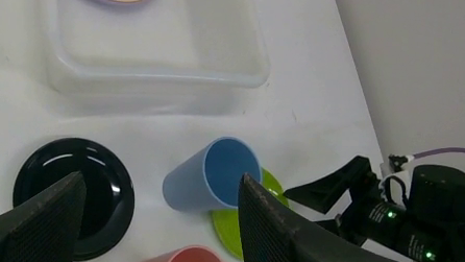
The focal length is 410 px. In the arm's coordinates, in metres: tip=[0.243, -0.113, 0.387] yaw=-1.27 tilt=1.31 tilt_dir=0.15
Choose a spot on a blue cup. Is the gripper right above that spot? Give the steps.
Blue cup: at (203, 184)
Spot straight below the gripper: (1, 259)
Offset right in the picture ~ 0.184 m
Offset up in the picture ~ 0.082 m
Picture right, in the arm's axes = (cos(yaw), sin(yaw)) = (cos(-1.27), sin(-1.27)) = (0.296, -0.955)
Picture up, in the arm's axes = (-sin(yaw), cos(yaw)) = (0.955, 0.296)
Move = offset right * picture right + offset up * picture up = 0.184 * (0.296, -0.955) + 0.082 * (0.955, 0.296) = (0.133, -0.151) m
New position = tip + move = (0.243, -0.113) + (0.133, -0.151) = (0.376, -0.264) m
Length of the move = sqrt(0.133**2 + (-0.151)**2) = 0.201 m
Lined up (within 0.02 m)? 0.201 >= 0.02, so no
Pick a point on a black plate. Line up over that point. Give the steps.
Black plate: at (111, 199)
Spot straight below the gripper: (1, 259)
Offset right in the picture ~ 0.119 m
Offset up in the picture ~ 0.079 m
Picture right, in the arm's axes = (cos(yaw), sin(yaw)) = (cos(-1.27), sin(-1.27)) = (0.296, -0.955)
Picture up, in the arm's axes = (-sin(yaw), cos(yaw)) = (0.955, 0.296)
Move = offset right * picture right + offset up * picture up = 0.119 * (0.296, -0.955) + 0.079 * (0.955, 0.296) = (0.111, -0.090) m
New position = tip + move = (0.243, -0.113) + (0.111, -0.090) = (0.354, -0.203) m
Length of the move = sqrt(0.111**2 + (-0.090)**2) = 0.143 m
Lined up before moving (within 0.02 m)? 0.143 >= 0.02, so no
